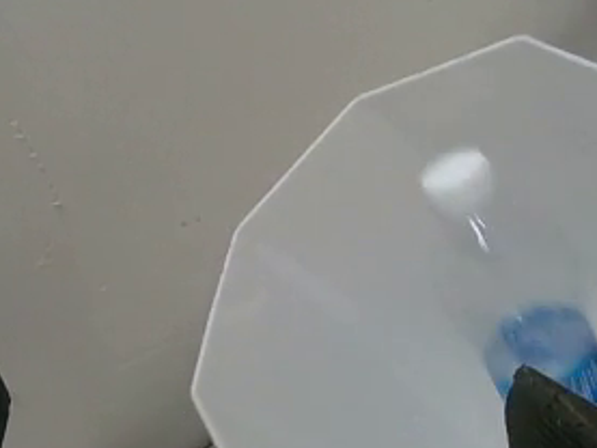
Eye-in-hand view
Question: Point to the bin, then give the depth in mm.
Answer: 311,403, 399 millimetres

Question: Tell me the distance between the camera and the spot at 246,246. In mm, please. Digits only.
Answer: 410

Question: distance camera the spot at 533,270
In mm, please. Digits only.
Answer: 458

